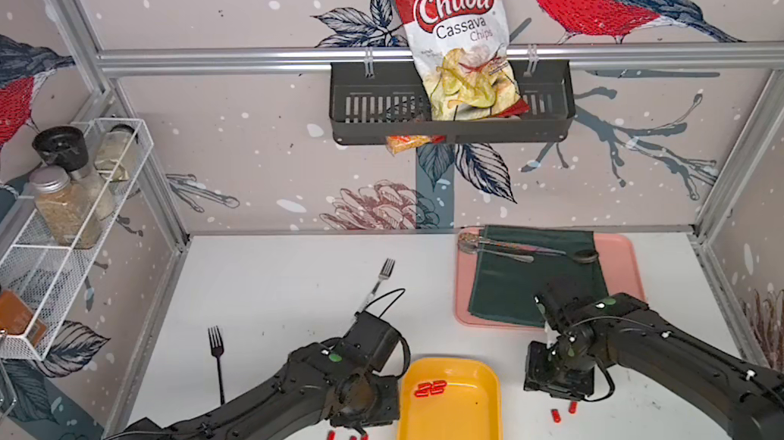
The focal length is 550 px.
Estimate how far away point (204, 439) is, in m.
0.48
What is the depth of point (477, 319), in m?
1.08
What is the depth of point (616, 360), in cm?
64.6
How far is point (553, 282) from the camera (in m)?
0.75
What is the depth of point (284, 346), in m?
1.05
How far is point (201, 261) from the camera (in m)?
1.19
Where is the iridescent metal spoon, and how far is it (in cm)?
(473, 244), 120.2 cm
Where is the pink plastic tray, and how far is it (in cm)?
(619, 256), 117.9 cm
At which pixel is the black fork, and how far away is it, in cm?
(214, 334), 105.1 cm
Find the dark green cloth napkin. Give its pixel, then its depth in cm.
(519, 292), 111.9 cm
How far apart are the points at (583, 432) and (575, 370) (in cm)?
21.3
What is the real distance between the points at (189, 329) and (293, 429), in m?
0.60
